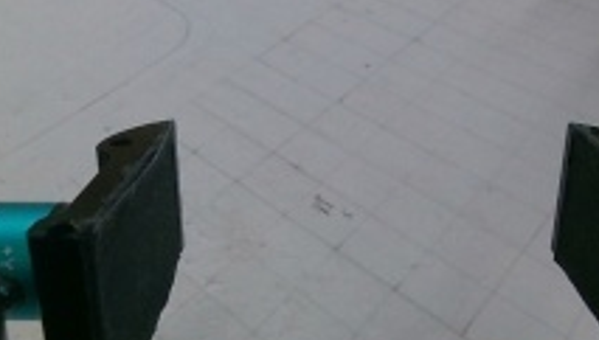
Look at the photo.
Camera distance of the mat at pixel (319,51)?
Close to 28.2 cm.
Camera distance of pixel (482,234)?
Close to 20.9 cm.
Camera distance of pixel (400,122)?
Close to 24.9 cm.
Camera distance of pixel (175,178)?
Close to 10.7 cm.
